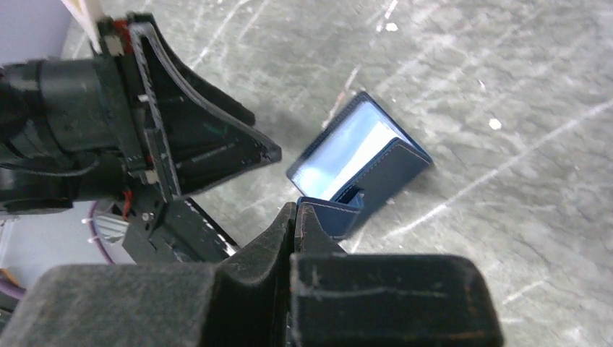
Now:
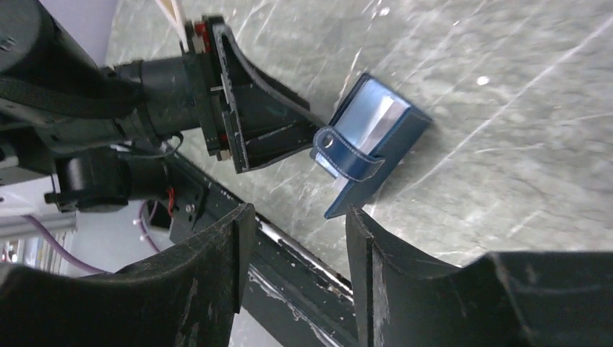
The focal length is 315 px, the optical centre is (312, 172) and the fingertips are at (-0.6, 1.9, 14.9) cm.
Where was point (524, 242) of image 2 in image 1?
[520, 313]
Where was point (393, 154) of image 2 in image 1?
[377, 189]
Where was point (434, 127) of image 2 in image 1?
[433, 168]
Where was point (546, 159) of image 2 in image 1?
[557, 224]
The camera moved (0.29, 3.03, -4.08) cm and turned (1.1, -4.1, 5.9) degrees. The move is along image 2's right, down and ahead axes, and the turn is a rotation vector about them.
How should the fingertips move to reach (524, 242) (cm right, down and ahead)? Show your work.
Same point in image 1: (520, 313)
Lens distortion: small
Without the rotation = (520, 313) rotated by (-1.1, 4.1, -5.9) degrees = (571, 303)
Parallax in y = 303 - 242 = 61 px
Pixels from centre = 303 - 172 = 131 px
Depth = (focal length * move down - pixels from centre * move ahead) / parallax = (315 * 3.03 - 131 * (-4.08)) / 61 = (954.45 - (-534.48)) / 61 = 1488.93 / 61 = 24.4 cm
Right of the camera ≈ 16.7 cm
Down from the camera ≈ 5.5 cm
Offset = (right, down, depth) - fingertips = (16.7, 5.5, 24.4) - (-0.6, 1.9, 14.9) = (17.3, 3.6, 9.5) cm
Between the fingers? no
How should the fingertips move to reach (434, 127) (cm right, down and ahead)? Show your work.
Same point in image 1: (433, 168)
Lens distortion: small
Without the rotation = (433, 168) rotated by (-1.1, 4.1, -5.9) degrees = (459, 160)
Parallax in y = 160 - 127 = 33 px
Pixels from centre = 160 - 172 = -12 px
Depth = (focal length * move down - pixels from centre * move ahead) / parallax = (315 * 3.03 - (-12) * (-4.08)) / 33 = (954.45 - 48.96) / 33 = 905.49 / 33 = 27.4 cm
Right of the camera = (x - centre x) * depth / focal length = (434 - 312) * 27.4 / 315 = 10.6 cm
Down from the camera = (y - centre y) * depth / focal length = (127 - 172) * 27.4 / 315 = -3.9 cm
Offset = (right, down, depth) - fingertips = (10.6, -3.9, 27.4) - (-0.6, 1.9, 14.9) = (11.2, -5.8, 12.5) cm
Between the fingers? no
